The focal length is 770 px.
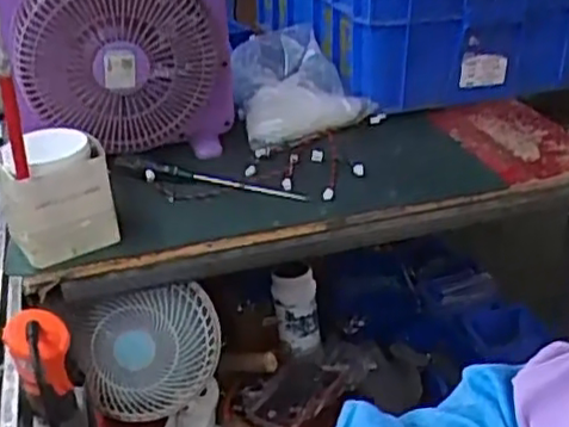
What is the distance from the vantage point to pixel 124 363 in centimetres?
96.9

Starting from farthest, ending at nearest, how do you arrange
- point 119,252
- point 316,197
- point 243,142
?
point 243,142 → point 316,197 → point 119,252

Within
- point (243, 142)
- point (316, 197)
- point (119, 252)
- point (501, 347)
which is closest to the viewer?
point (119, 252)

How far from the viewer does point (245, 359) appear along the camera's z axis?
3.653ft

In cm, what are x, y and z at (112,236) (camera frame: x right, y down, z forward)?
(-19.2, 2.6, 86.0)

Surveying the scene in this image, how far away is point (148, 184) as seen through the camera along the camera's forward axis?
37.42 inches

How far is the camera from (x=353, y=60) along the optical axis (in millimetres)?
1166

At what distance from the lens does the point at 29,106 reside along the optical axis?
0.924 metres

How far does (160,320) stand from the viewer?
96.5 cm

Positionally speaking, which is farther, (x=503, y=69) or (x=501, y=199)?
(x=503, y=69)

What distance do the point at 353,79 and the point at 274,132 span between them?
19.6cm

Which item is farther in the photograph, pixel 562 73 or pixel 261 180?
pixel 562 73

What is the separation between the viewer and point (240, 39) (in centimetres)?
115.7

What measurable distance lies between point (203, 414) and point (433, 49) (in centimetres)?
62.5

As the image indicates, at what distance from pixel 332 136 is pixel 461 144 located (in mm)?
179

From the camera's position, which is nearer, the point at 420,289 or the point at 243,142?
the point at 243,142

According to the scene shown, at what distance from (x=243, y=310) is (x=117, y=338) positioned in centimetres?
37.1

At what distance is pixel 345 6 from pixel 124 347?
1.834 feet

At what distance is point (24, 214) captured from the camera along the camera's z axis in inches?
31.81

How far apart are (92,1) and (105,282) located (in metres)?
0.312

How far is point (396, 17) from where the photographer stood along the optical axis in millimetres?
1037

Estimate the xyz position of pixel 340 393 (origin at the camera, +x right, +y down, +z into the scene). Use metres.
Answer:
(0.083, 0.265, 1.135)

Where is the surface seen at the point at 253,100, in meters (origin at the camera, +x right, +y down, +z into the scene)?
(-0.046, -0.166, 1.130)
